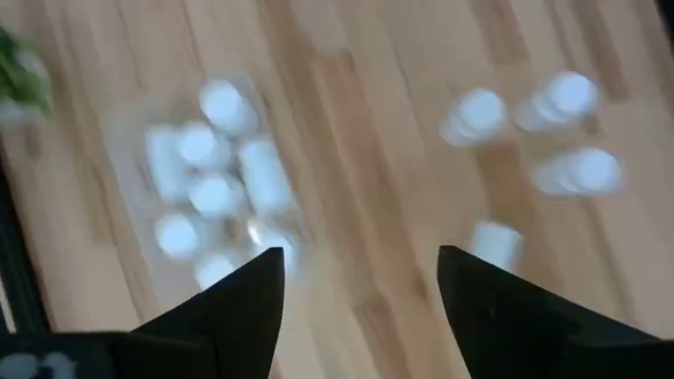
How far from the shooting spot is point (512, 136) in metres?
0.39

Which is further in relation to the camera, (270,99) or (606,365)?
(270,99)

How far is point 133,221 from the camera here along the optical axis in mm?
395

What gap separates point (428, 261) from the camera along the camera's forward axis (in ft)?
1.27

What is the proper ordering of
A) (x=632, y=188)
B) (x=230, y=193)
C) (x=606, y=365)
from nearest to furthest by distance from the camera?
(x=606, y=365), (x=230, y=193), (x=632, y=188)

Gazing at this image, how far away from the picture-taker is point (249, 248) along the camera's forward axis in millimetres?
388

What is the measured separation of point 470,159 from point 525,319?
0.35 meters

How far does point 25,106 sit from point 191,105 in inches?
5.58

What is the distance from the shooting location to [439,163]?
39.2 cm

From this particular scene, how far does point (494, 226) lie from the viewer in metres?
0.35

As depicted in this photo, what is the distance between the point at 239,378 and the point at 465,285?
0.177ft

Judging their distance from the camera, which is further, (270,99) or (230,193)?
(270,99)

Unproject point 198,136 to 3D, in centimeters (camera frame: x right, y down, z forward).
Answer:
(-12.2, -4.7, 32.4)

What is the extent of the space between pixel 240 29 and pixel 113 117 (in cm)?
17.0

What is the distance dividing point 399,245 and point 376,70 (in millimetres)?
186

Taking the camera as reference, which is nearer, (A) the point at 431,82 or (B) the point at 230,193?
(B) the point at 230,193

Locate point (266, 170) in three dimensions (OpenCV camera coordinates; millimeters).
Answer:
(-67, -18, 354)

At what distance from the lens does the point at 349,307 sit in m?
0.39

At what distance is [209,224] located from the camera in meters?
0.35

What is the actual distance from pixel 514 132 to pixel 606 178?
9.9 cm

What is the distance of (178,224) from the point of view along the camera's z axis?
0.32 meters

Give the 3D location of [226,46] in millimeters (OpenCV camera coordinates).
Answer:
(-120, -155, 404)

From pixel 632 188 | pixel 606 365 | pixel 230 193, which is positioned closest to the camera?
pixel 606 365
